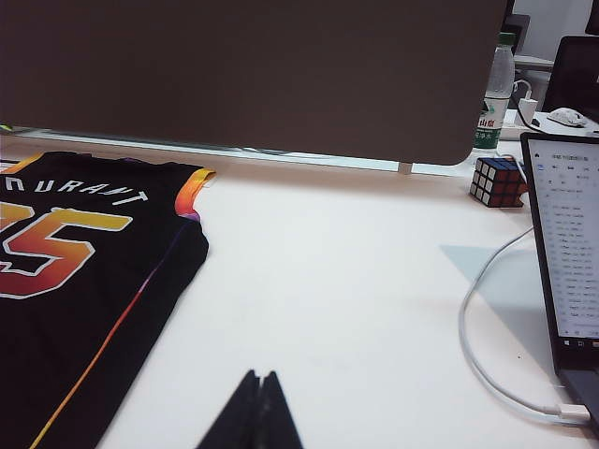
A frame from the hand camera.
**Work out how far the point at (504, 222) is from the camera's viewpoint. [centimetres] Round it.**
Approximately 58 cm.

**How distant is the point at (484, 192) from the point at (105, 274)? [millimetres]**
My estimate is 511 mm.

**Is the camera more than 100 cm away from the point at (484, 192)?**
Nope

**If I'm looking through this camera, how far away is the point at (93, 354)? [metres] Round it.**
About 0.31 m.

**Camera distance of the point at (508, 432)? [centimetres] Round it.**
Somewhere near 28 cm.

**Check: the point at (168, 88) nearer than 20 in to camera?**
Nope

